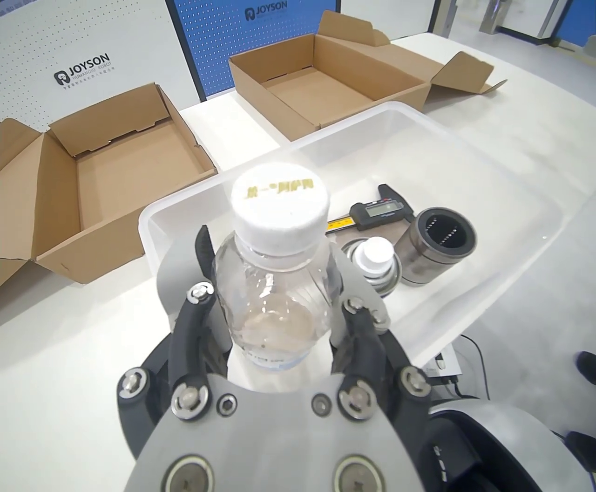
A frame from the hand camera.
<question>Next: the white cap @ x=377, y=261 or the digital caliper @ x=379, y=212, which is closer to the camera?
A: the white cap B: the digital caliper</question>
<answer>A: the white cap</answer>
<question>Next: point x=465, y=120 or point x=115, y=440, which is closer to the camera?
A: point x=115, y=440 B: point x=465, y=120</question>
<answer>A: point x=115, y=440</answer>
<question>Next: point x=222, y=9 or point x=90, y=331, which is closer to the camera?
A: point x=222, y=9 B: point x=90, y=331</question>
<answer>B: point x=90, y=331</answer>
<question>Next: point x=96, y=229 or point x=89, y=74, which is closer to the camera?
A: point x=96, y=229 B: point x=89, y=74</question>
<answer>A: point x=96, y=229</answer>
